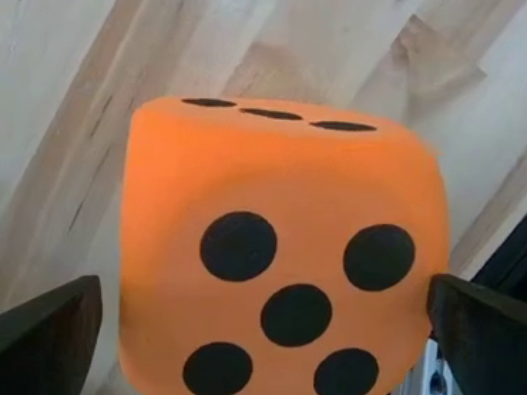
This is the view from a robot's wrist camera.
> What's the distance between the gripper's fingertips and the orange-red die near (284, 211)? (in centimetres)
2.3
